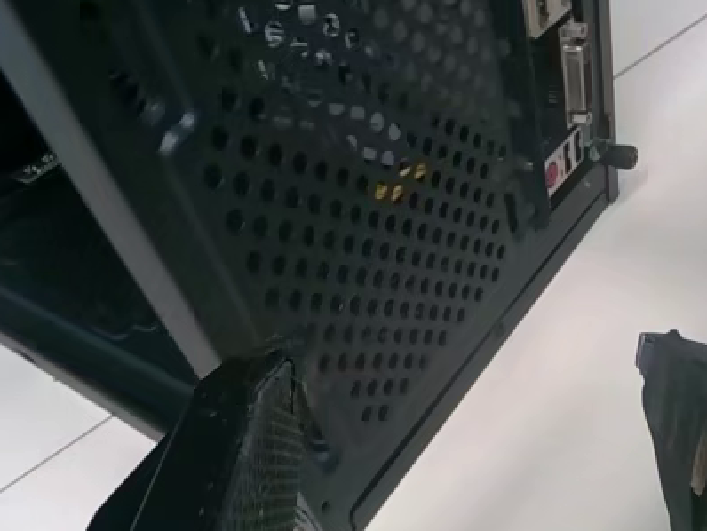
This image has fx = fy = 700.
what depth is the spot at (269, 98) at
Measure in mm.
About 148mm
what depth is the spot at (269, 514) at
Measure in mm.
About 81mm
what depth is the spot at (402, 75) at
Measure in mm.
About 178mm
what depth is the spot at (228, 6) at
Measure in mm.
About 136mm
